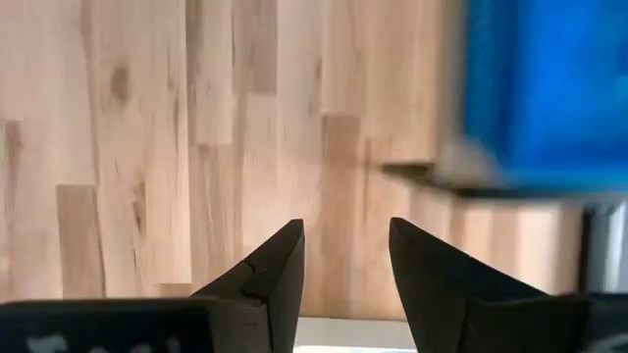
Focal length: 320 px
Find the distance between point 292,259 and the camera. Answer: Close to 7.7 cm.
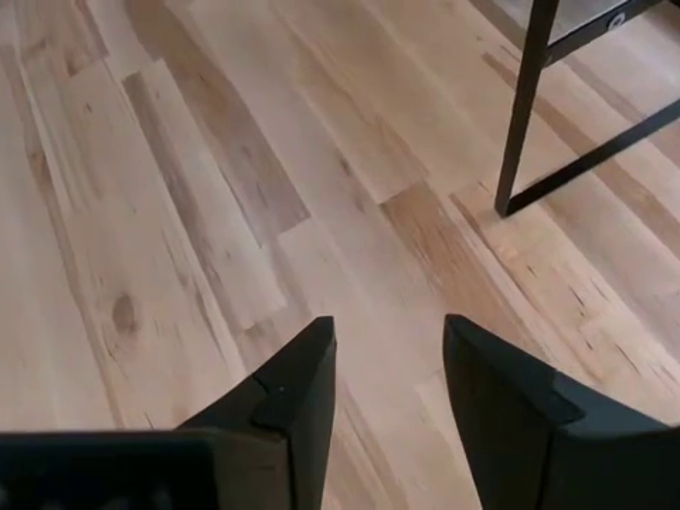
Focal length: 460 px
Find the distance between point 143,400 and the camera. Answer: Close to 30.7 cm.
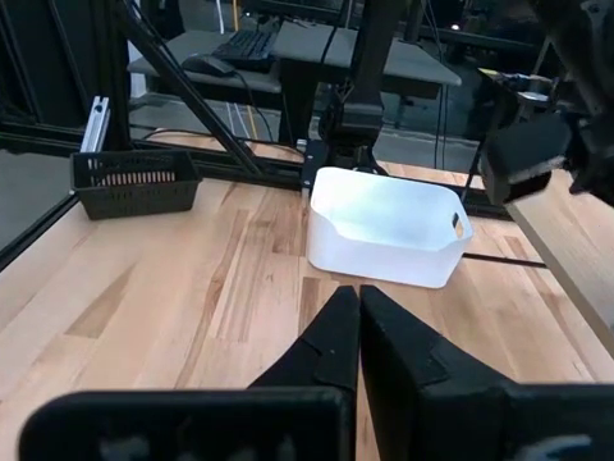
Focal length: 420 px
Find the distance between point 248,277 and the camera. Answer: Close to 48.8 cm.
